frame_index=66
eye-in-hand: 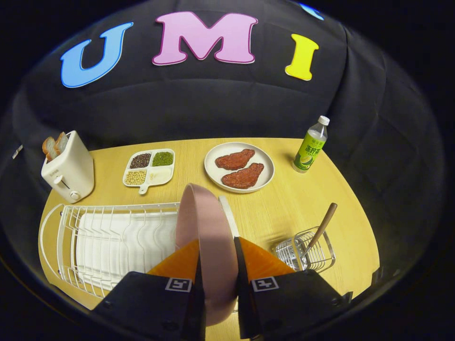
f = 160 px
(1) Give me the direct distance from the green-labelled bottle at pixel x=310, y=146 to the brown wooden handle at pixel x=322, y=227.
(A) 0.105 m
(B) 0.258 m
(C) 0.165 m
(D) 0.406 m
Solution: B
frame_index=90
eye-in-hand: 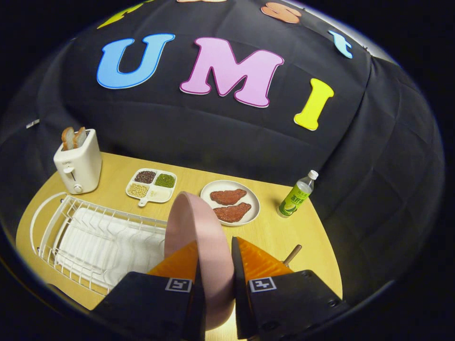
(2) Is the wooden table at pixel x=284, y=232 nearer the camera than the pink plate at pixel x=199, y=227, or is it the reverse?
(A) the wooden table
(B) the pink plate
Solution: B
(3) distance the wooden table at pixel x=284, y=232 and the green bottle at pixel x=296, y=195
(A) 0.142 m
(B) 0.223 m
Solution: A
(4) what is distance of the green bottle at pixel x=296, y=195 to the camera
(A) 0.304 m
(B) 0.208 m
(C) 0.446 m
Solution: C
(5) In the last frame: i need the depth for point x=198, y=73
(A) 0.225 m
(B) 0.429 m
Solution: B
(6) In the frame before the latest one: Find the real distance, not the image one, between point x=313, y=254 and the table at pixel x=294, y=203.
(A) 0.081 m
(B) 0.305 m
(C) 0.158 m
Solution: C
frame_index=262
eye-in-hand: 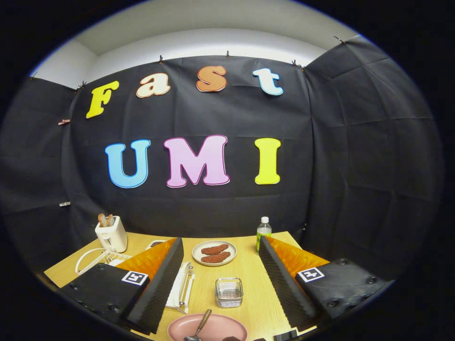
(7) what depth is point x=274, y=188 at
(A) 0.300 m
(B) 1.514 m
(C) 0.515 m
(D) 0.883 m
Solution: D
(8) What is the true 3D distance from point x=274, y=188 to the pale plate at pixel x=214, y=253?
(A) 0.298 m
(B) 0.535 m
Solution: B
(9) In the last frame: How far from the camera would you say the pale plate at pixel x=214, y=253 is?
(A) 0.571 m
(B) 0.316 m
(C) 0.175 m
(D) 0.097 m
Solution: A
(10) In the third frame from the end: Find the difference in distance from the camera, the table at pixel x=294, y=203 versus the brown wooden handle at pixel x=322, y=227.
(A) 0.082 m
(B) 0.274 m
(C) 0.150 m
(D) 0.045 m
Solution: C
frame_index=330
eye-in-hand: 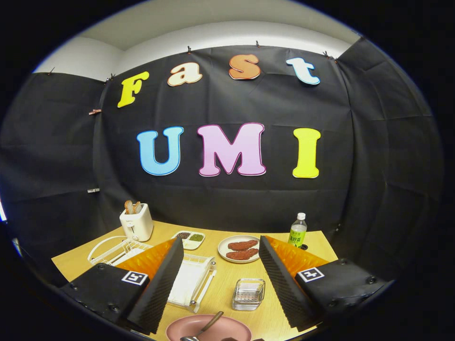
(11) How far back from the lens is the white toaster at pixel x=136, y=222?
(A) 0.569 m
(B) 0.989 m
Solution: A
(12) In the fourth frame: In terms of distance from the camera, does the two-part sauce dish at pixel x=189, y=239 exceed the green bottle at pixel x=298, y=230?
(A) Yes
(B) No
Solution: A
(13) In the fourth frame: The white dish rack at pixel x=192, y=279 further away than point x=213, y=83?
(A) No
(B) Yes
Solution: A
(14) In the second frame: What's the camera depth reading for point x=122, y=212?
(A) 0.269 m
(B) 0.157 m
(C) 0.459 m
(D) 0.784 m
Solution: A
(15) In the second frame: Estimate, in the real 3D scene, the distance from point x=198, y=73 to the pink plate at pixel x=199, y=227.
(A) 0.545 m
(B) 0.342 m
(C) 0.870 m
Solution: A
